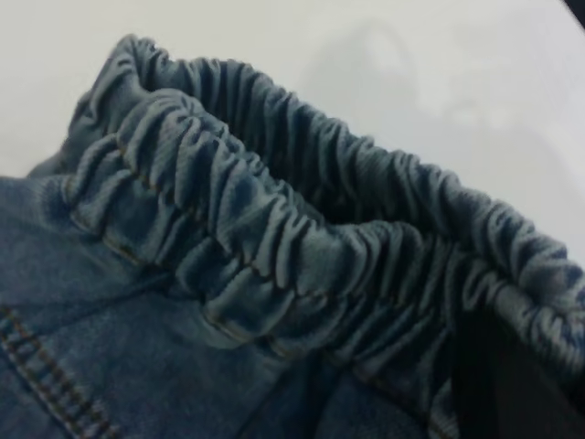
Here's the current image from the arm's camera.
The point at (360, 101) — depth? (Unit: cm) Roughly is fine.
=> approximately 30 centimeters
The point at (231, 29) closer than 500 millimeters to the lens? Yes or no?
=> yes
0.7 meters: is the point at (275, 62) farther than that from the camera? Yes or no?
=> no
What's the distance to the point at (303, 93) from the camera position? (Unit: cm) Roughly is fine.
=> approximately 28 centimeters
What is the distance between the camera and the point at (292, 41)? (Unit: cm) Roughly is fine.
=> approximately 30 centimeters
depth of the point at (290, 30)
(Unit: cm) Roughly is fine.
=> approximately 30 centimeters
